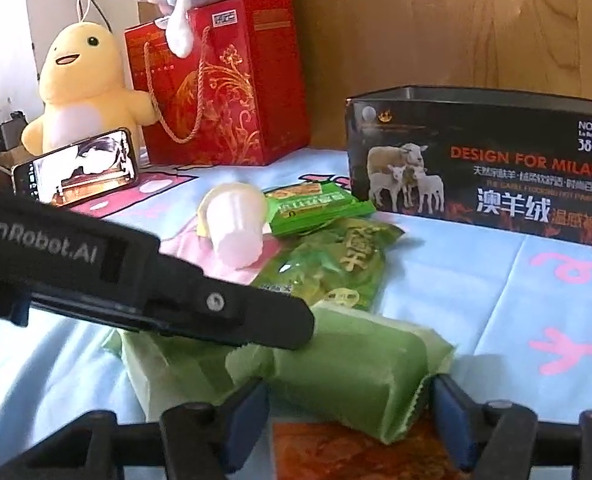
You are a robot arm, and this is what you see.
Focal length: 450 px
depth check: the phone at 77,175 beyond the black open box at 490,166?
Yes

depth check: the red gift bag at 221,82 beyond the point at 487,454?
Yes

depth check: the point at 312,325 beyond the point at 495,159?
No

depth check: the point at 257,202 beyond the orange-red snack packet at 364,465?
Yes

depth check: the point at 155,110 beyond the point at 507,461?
Yes

